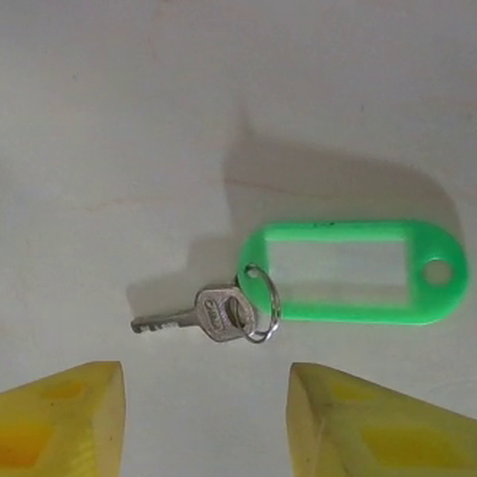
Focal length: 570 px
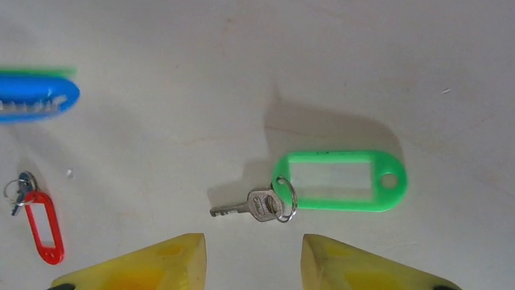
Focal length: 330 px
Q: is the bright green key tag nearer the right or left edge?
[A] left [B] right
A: B
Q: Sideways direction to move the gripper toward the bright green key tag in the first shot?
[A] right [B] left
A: A
